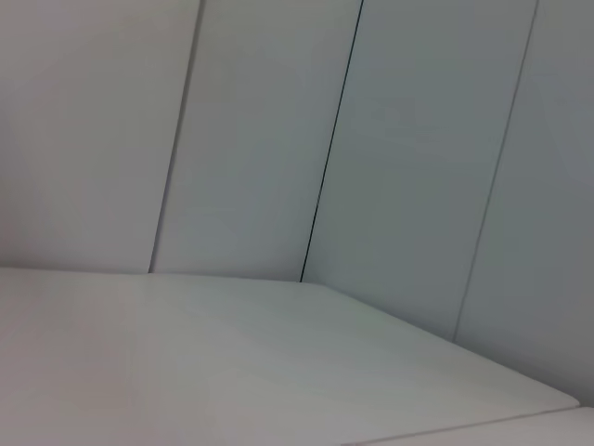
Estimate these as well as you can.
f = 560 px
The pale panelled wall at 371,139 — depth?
109.0 centimetres

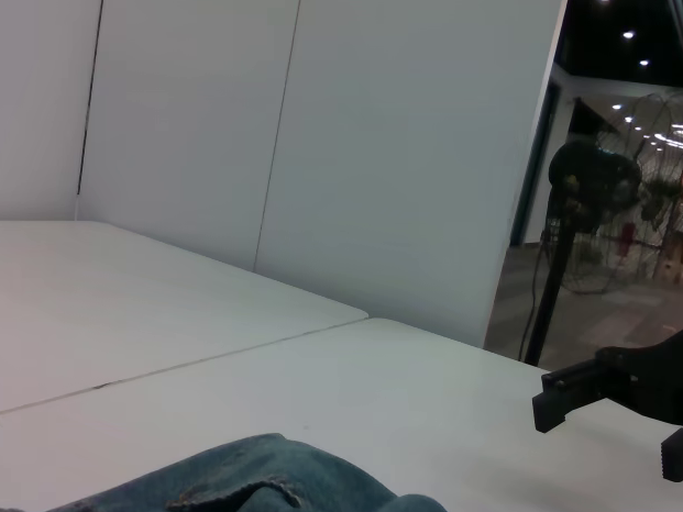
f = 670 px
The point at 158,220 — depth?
110.6 centimetres

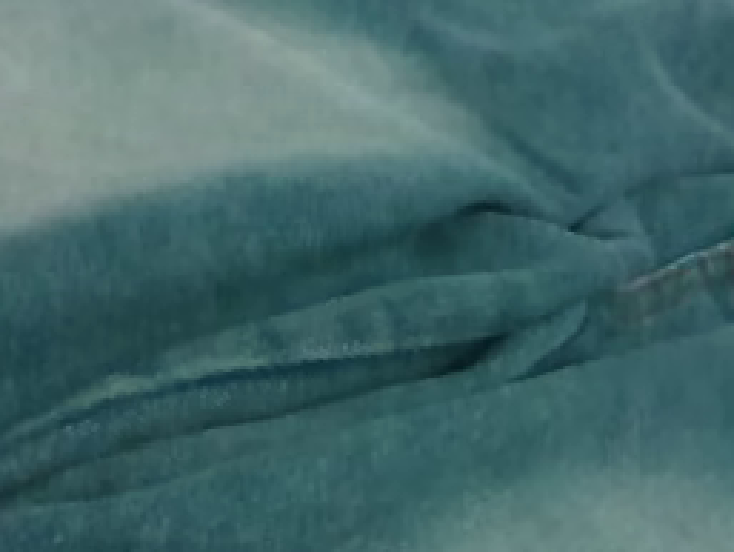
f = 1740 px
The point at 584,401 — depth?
32.1 centimetres

